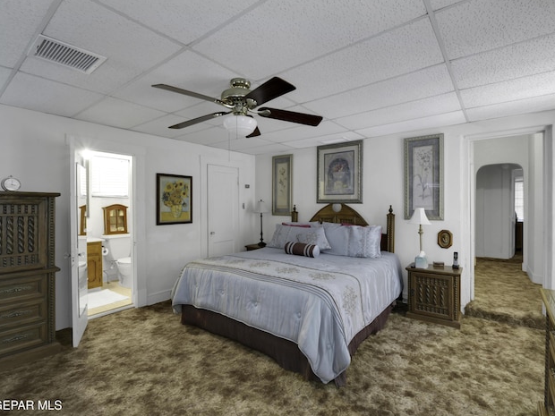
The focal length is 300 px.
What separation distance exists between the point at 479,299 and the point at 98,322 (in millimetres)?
5013

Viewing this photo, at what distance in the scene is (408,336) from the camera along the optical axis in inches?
127

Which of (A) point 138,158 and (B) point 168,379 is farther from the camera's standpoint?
(A) point 138,158

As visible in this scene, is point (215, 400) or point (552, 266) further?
point (552, 266)

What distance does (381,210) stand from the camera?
451 centimetres

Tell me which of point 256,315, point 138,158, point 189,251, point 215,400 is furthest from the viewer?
point 189,251

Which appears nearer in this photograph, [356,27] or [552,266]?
[356,27]

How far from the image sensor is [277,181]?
574cm

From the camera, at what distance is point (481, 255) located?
23.6ft

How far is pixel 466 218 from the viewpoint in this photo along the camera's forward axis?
399 cm

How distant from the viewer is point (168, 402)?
2183 mm

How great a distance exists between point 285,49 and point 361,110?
1.53 m

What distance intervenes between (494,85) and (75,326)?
458 cm

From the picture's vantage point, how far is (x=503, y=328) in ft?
11.1

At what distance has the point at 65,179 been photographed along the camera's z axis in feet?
11.5

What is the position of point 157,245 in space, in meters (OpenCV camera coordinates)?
(-1.77, 0.56, 4.41)

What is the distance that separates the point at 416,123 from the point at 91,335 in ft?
15.1

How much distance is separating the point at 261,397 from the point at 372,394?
84 centimetres

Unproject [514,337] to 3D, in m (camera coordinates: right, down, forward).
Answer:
(2.53, 1.39, 3.16)

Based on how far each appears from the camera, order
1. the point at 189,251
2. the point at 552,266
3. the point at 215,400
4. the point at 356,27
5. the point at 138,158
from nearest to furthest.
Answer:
1. the point at 356,27
2. the point at 215,400
3. the point at 552,266
4. the point at 138,158
5. the point at 189,251

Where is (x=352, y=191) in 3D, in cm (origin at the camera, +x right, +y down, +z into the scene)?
(121, -27, 480)

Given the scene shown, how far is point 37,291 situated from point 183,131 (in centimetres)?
246

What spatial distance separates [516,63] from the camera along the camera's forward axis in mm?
2200
